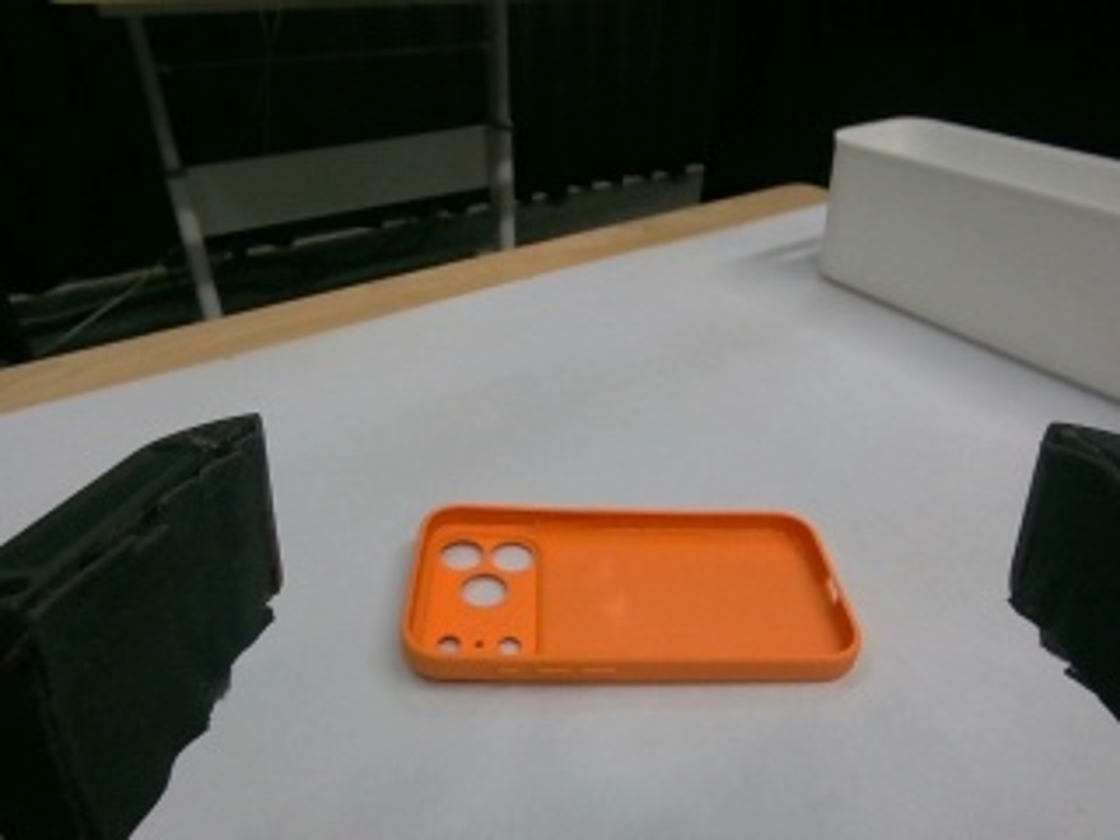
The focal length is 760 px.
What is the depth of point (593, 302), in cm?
48.7
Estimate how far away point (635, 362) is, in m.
0.42
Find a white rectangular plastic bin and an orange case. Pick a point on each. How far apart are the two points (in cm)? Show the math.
White rectangular plastic bin: pixel (1118, 271), depth ~ 37.0 cm
Orange case: pixel (575, 596), depth ~ 27.4 cm
Difference in the image plane ~ 29.9 cm
Depth difference = 37.0 - 27.4 = 9.6 cm
Distance = sqrt(difference in the image plane**2 + depth difference**2) = sqrt(29.9**2 + 9.6**2) = 31.4 cm
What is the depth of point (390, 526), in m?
0.31
